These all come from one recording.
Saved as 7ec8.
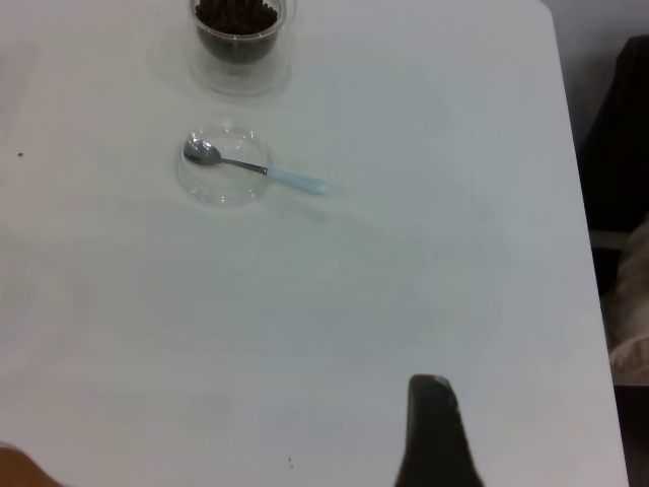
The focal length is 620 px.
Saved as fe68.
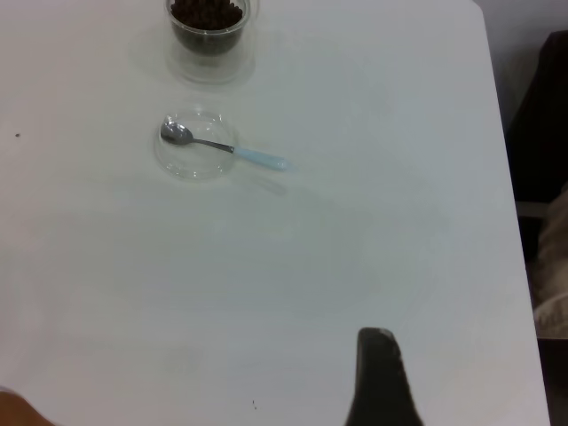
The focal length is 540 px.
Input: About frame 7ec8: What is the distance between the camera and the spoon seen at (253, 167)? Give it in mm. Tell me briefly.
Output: 557 millimetres or so.
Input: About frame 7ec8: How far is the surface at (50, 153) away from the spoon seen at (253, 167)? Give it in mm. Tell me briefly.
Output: About 174 millimetres, straight-line.
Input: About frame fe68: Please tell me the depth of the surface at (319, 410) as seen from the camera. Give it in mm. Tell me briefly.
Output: Estimated at 442 millimetres.
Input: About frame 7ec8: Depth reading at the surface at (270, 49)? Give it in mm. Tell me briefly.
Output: Estimated at 591 millimetres.
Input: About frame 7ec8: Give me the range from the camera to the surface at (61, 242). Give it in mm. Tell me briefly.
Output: Looks like 499 millimetres.
